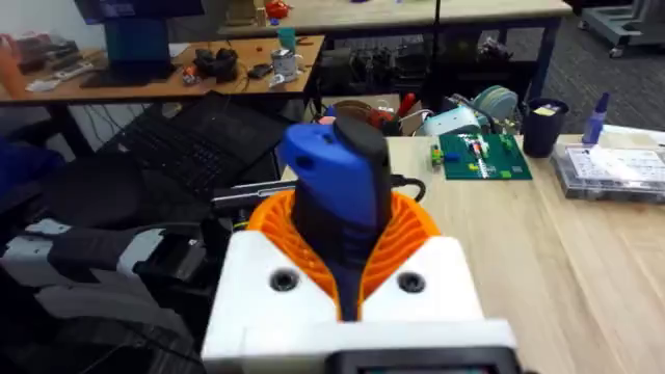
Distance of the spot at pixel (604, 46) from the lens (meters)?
3.53 meters
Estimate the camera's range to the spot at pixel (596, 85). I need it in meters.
2.92 meters
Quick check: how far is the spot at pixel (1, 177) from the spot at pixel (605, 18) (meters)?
4.80 meters
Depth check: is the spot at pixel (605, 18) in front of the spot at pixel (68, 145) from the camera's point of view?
no
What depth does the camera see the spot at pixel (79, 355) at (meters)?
1.51 meters
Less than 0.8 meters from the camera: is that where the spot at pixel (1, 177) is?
no
